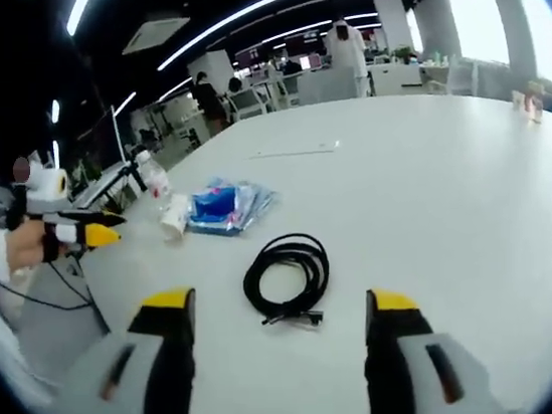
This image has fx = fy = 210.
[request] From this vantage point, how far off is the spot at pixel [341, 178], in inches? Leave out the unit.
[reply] 15.3
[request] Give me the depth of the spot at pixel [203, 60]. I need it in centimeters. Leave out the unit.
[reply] 447.2
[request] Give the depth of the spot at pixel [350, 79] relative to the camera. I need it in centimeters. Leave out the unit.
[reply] 106.8
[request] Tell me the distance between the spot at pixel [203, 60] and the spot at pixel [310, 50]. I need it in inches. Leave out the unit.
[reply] 138.1
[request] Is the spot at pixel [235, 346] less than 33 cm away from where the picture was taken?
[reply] yep
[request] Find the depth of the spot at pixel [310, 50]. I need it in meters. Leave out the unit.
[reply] 2.573
